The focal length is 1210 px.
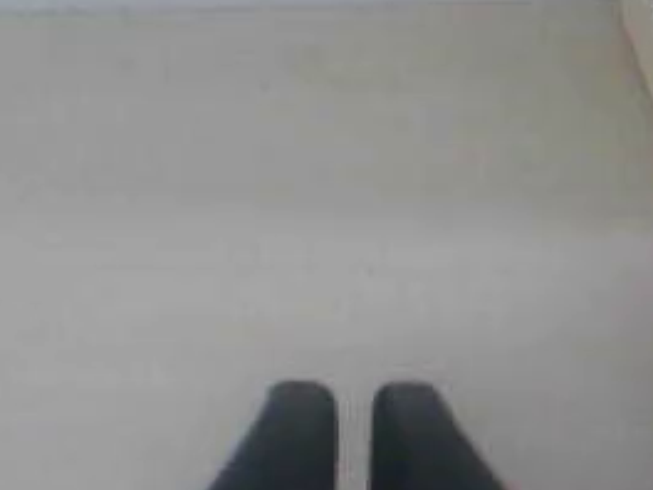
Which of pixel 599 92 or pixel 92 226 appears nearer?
pixel 92 226

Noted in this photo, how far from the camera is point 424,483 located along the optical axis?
94 mm

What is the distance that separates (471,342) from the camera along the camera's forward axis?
0.43 m

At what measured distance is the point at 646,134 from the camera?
53.5cm

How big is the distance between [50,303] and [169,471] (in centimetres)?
10.4

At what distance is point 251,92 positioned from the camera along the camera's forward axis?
59.0 centimetres

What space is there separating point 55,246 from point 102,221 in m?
0.02

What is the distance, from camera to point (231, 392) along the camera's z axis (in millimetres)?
414

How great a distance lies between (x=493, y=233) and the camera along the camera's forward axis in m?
0.48

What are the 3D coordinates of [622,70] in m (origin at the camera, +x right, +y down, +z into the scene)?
(0.144, -0.085, 0.587)

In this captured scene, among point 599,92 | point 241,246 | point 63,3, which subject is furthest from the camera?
point 63,3

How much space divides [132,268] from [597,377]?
0.601 feet

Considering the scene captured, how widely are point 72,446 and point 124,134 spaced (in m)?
0.20

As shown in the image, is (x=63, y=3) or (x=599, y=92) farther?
(x=63, y=3)

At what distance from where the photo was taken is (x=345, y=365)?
1.380ft

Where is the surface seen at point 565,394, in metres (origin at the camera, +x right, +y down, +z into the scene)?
(0.079, 0.049, 0.402)

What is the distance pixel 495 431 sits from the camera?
0.39 meters

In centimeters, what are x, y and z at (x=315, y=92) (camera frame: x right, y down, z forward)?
(-0.5, -7.4, 58.7)

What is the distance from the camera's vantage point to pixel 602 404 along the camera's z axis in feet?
1.30

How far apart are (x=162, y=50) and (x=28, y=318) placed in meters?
0.22

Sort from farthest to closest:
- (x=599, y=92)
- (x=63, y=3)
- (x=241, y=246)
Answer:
1. (x=63, y=3)
2. (x=599, y=92)
3. (x=241, y=246)

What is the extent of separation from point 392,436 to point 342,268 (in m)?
0.36

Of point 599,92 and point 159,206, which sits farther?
point 599,92
